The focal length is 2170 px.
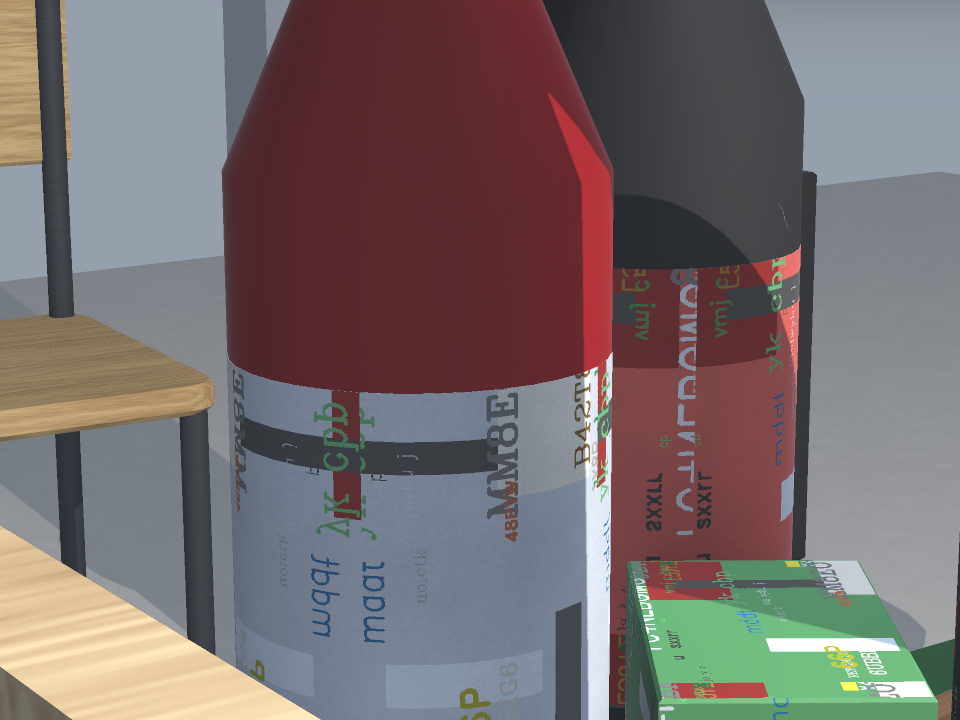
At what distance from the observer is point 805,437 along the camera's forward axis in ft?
9.911

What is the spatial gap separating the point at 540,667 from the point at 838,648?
80 millimetres

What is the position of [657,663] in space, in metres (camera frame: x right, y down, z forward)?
(0.037, 0.063, 0.453)

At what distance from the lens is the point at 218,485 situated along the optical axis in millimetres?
3443

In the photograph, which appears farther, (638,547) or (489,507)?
(638,547)

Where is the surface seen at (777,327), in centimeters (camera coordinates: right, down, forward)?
(7.2, -0.8, 52.8)

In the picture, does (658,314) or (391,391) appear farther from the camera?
(658,314)

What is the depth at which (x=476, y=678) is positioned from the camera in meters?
0.408

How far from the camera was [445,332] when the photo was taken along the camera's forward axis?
0.392 meters

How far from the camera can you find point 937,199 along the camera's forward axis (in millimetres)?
6338

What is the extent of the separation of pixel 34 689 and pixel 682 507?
12.44 inches

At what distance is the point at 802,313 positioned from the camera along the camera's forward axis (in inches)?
117.10

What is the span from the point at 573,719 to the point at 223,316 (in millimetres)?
4352

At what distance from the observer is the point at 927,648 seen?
691 mm

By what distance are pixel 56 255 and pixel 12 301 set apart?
2.534 m

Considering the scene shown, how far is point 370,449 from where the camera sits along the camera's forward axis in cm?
39.7

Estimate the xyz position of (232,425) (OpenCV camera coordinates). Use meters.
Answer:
(-0.048, 0.013, 0.423)

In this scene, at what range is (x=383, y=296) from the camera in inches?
15.36

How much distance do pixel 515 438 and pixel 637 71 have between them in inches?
5.35

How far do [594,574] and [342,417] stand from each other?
0.063 metres
